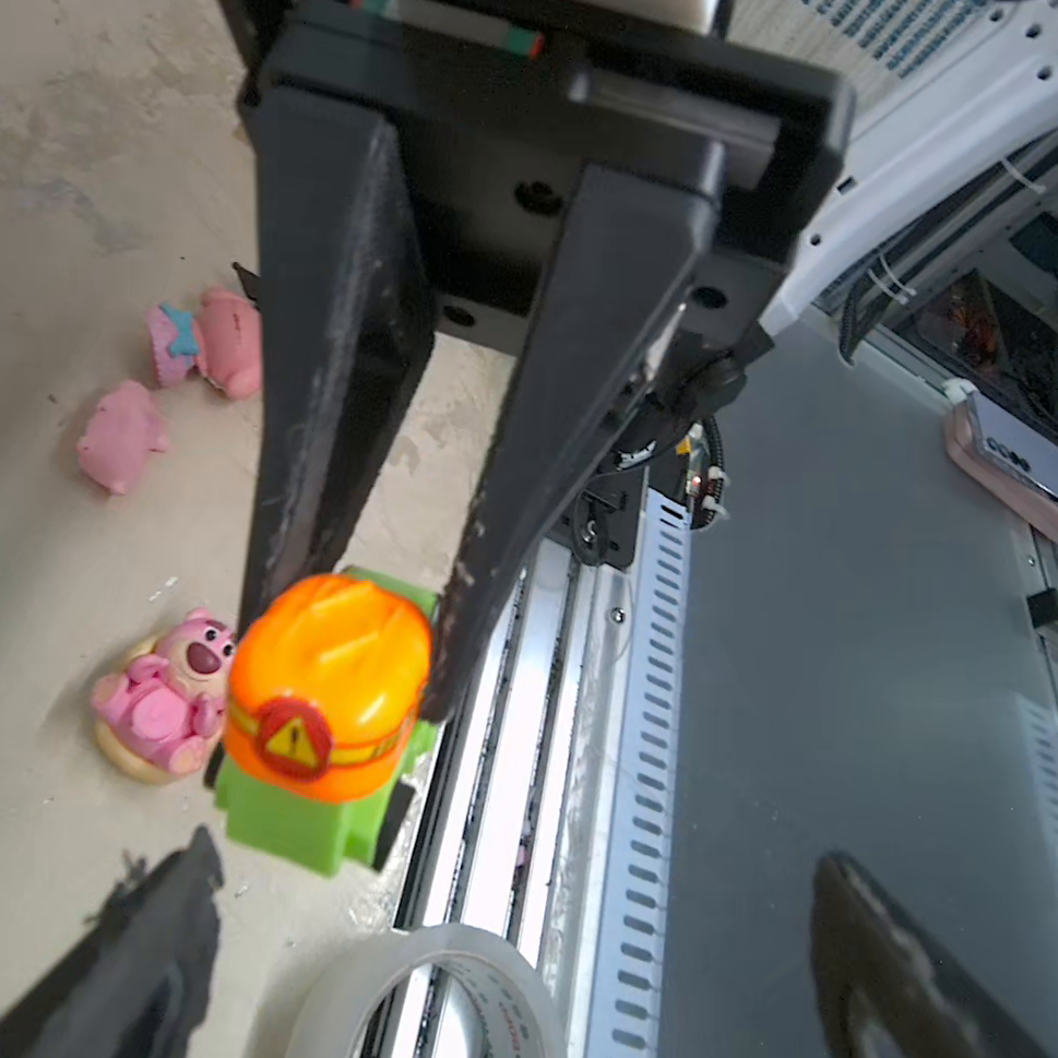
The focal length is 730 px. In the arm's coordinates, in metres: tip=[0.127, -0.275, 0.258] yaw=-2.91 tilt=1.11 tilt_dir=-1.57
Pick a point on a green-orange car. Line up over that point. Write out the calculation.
Green-orange car: at (327, 717)
Spot straight below the gripper: (231, 972)
Gap right in the picture: about -0.027 m, ignoring height (the point only appears right of the landing spot because of the viewpoint)
Gap up in the picture: about 0.018 m
Picture right, in the arm's axes = (cos(yaw), sin(yaw)) = (cos(-2.91), sin(-2.91)) = (-0.973, -0.230)
Picture up, in the arm's axes = (-sin(yaw), cos(yaw)) = (0.230, -0.973)
Move = gap right * picture right + gap up * picture up = -0.027 * (-0.973, -0.230) + 0.018 * (0.230, -0.973) = (0.030, -0.011) m
New position = tip + move = (0.127, -0.275) + (0.030, -0.011) = (0.157, -0.286) m
Distance to move = sqrt(0.030^2 + (-0.011)^2) = 0.032 m
Lined up to begin with (within 0.02 m)? 0.032 >= 0.02, so no
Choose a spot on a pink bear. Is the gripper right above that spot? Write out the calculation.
Pink bear: at (168, 692)
Spot straight below the gripper: (231, 972)
Gap right in the picture: about -0.045 m
Gap up in the picture: about 0.084 m
Picture right, in the arm's axes = (cos(yaw), sin(yaw)) = (cos(-2.91), sin(-2.91)) = (-0.973, -0.230)
Picture up, in the arm's axes = (-sin(yaw), cos(yaw)) = (0.230, -0.973)
Move = gap right * picture right + gap up * picture up = -0.045 * (-0.973, -0.230) + 0.084 * (0.230, -0.973) = (0.063, -0.071) m
New position = tip + move = (0.127, -0.275) + (0.063, -0.071) = (0.190, -0.346) m
Distance to move = sqrt(0.063^2 + (-0.071)^2) = 0.095 m
Lined up (within 0.02 m)? 0.095 >= 0.02, so no
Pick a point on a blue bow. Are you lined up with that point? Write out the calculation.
Blue bow: at (201, 348)
Spot straight below the gripper: (231, 972)
Gap right in the picture: about -0.069 m
Gap up in the picture: about 0.243 m
Picture right, in the arm's axes = (cos(yaw), sin(yaw)) = (cos(-2.91), sin(-2.91)) = (-0.973, -0.230)
Picture up, in the arm's axes = (-sin(yaw), cos(yaw)) = (0.230, -0.973)
Move = gap right * picture right + gap up * picture up = -0.069 * (-0.973, -0.230) + 0.243 * (0.230, -0.973) = (0.123, -0.221) m
New position = tip + move = (0.127, -0.275) + (0.123, -0.221) = (0.250, -0.496) m
Distance to move = sqrt(0.123^2 + (-0.221)^2) = 0.253 m
Lined up (within 0.02 m)? 0.253 >= 0.02, so no
